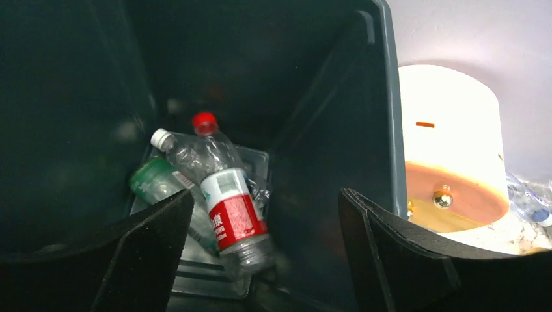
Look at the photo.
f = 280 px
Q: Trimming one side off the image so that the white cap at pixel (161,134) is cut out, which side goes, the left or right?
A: left
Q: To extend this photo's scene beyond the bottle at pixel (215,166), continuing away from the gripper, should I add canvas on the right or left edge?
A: left
